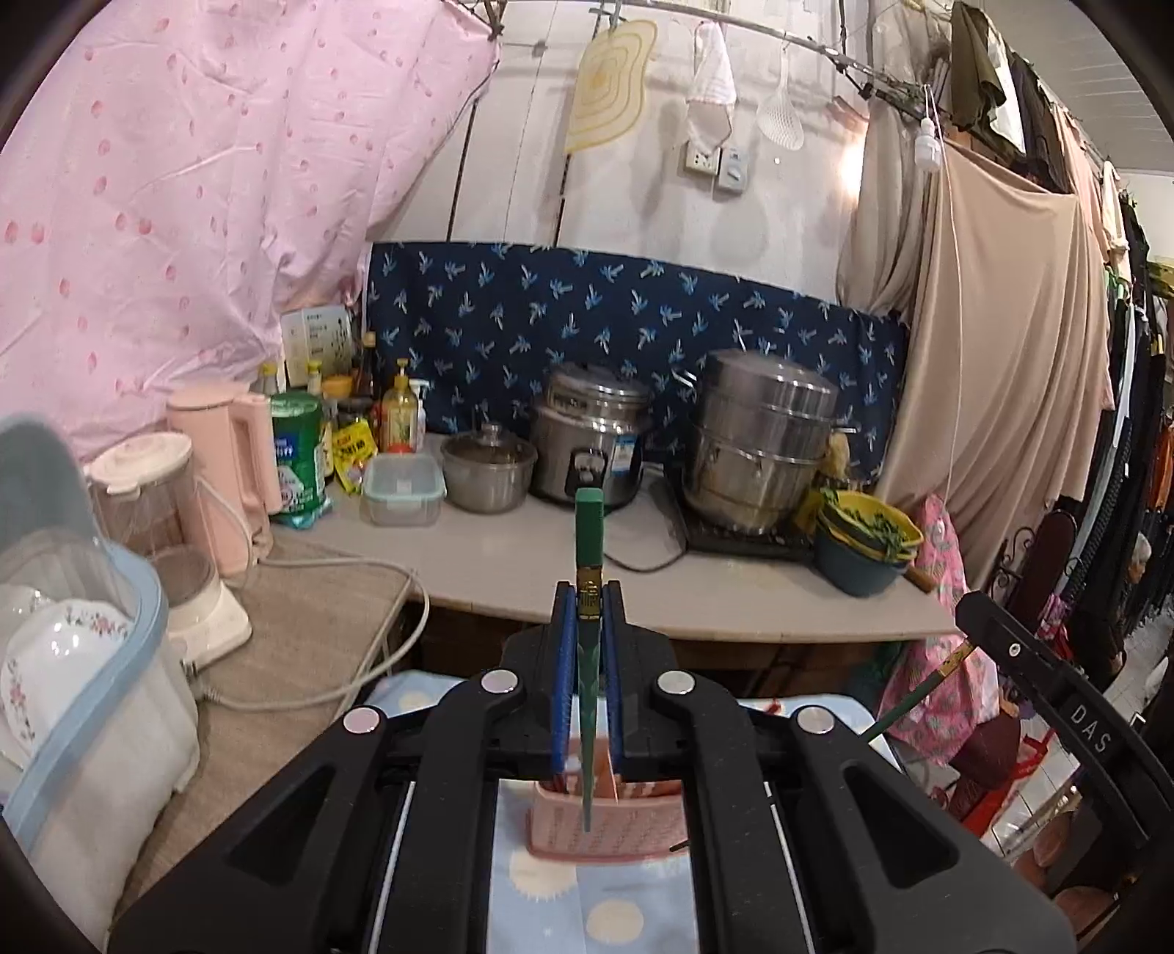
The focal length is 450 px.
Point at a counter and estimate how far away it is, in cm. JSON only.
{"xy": [513, 557], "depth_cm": 72.1}
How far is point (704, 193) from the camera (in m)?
1.000
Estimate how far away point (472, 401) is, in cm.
115.3
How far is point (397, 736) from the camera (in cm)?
6.4
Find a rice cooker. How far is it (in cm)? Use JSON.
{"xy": [591, 439], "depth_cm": 84.1}
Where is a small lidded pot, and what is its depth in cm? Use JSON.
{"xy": [487, 466], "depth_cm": 79.3}
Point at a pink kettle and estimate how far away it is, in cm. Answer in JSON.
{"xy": [235, 461], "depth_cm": 44.3}
